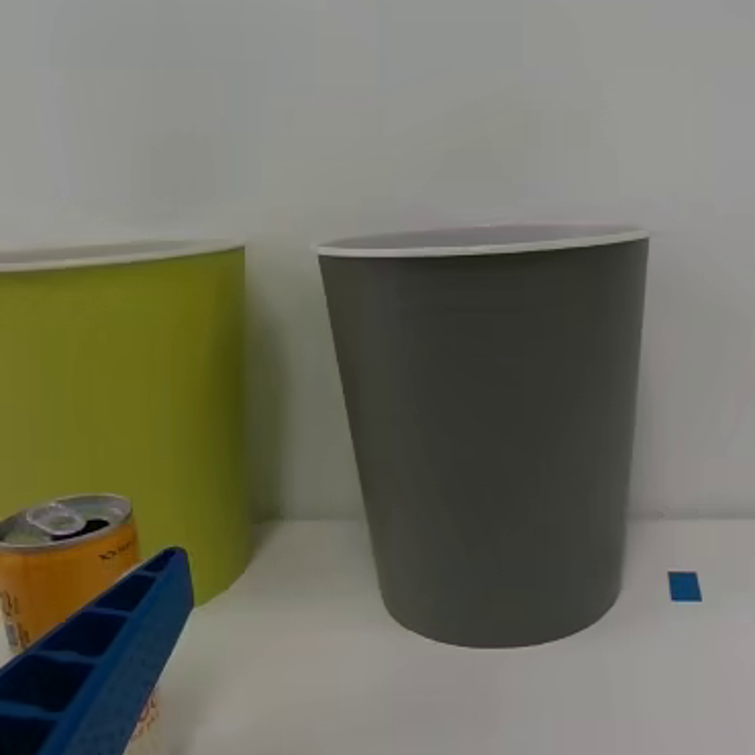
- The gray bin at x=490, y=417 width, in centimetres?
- Somewhere near 16.2cm.
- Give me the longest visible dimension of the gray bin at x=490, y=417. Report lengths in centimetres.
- About 28.3cm, I think.
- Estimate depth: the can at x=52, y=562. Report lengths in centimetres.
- Maybe 30.4cm.
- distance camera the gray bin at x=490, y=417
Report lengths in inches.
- About 16.4in.
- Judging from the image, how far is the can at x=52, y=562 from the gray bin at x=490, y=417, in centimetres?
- About 20.7cm.
